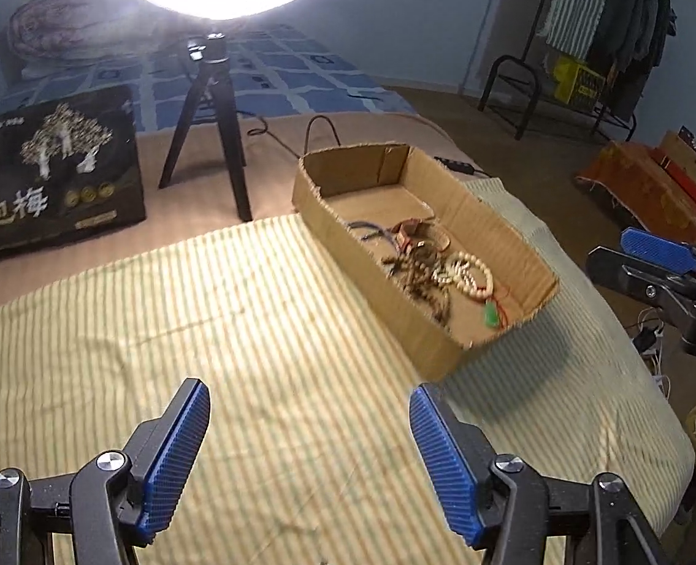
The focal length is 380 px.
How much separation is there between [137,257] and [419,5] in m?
1.895

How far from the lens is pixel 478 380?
316mm

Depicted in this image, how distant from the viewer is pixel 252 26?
3.888 ft

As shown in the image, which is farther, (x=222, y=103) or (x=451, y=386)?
(x=222, y=103)

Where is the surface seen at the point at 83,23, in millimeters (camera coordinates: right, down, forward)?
(-679, -712, 644)

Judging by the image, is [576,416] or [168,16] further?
[168,16]

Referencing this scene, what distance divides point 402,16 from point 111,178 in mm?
1799

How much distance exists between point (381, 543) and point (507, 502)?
0.639 ft

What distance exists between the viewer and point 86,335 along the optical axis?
25.9cm

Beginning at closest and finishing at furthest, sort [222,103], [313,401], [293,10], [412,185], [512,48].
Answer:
[313,401] → [222,103] → [412,185] → [293,10] → [512,48]

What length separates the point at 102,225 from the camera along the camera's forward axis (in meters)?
0.340

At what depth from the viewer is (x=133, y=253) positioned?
13.14 inches

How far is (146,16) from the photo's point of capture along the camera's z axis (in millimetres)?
736

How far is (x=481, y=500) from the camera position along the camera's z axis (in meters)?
0.068

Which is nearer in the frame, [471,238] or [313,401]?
[313,401]

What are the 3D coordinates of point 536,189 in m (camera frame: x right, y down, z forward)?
(0.778, -0.379, 1.376)

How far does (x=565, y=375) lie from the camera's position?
34.1 cm

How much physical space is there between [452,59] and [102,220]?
2094 millimetres

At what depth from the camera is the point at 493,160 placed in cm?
144.6

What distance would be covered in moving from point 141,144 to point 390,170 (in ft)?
1.165

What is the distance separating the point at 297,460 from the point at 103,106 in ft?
1.185

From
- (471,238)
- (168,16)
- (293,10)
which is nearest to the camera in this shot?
(471,238)

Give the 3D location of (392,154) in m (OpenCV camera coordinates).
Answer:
(0.057, -0.158, 0.448)
